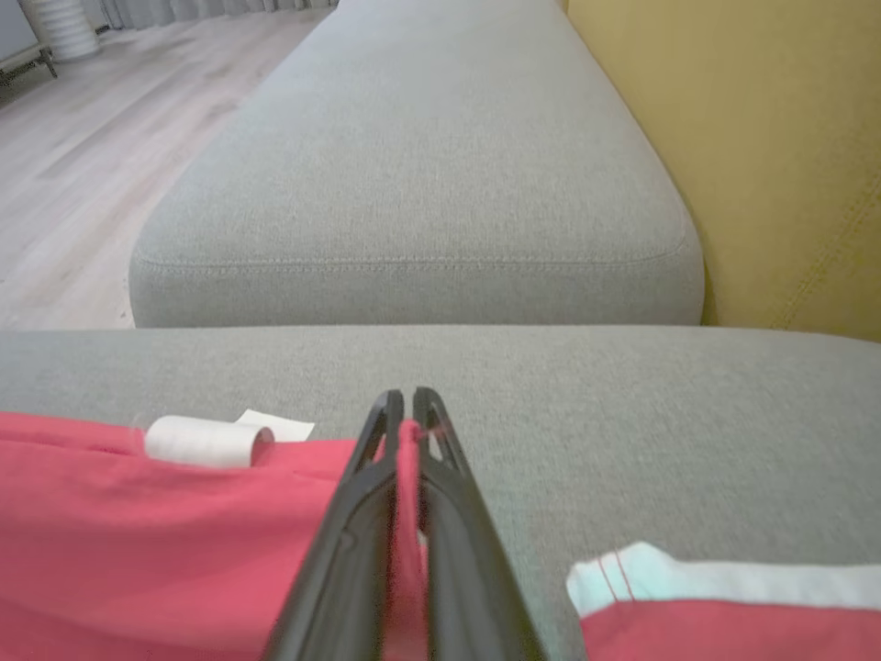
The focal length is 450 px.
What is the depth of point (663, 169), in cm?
44.0
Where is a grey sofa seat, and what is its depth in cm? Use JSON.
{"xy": [427, 186], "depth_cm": 40.9}
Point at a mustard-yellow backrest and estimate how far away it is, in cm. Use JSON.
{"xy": [807, 102], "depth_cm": 29.8}
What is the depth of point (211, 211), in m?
0.43
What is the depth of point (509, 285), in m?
0.38
